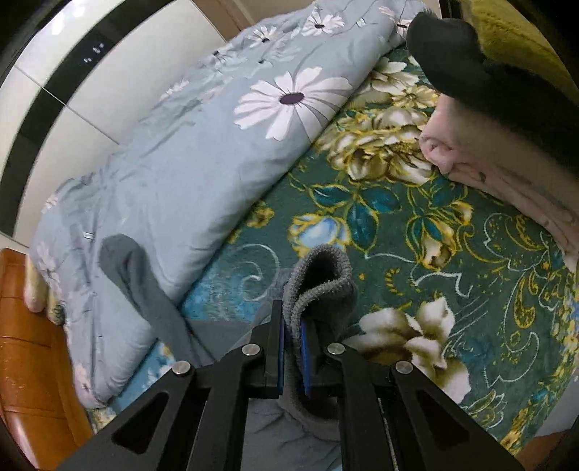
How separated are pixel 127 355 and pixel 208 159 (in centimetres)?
43.8

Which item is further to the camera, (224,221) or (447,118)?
(224,221)

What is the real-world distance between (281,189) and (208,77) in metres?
0.641

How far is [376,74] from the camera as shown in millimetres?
333

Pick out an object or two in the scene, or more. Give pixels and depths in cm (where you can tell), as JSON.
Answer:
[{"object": "floral bed", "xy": [416, 232], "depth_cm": 23.3}, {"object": "grey garment", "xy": [318, 290]}, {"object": "sleeve", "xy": [141, 286], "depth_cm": 32.3}, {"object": "duvet", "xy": [203, 145], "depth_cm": 39.3}]

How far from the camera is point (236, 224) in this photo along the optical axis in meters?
0.343

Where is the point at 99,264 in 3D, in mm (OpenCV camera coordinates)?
(-416, 29, 361)

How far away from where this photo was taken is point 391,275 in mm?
233

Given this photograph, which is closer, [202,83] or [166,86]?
[202,83]

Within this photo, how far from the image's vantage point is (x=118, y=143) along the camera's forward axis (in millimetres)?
1007

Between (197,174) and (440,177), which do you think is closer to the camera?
(440,177)

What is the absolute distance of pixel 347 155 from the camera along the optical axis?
303 mm

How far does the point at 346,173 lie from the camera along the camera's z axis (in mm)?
295

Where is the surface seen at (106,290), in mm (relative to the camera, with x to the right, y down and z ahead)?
(-481, 104, 440)

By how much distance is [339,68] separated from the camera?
29.8cm

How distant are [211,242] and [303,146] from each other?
206 mm

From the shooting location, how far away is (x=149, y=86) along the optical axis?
892mm

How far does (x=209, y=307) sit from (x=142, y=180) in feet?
1.557
